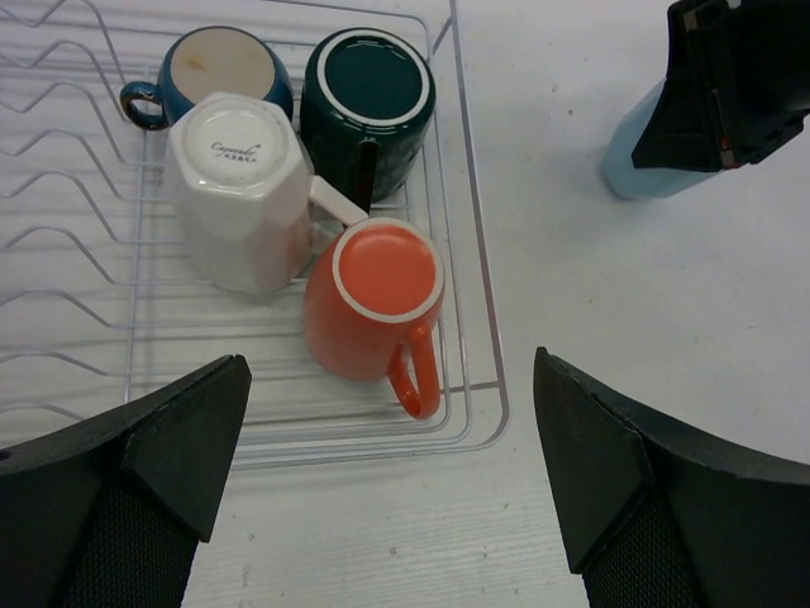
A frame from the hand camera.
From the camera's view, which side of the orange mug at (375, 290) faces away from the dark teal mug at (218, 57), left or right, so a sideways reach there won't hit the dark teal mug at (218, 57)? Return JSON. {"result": "right"}
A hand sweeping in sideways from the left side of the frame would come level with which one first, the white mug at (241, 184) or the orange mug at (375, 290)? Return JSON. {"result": "the white mug"}
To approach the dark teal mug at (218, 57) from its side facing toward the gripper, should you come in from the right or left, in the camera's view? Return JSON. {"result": "right"}
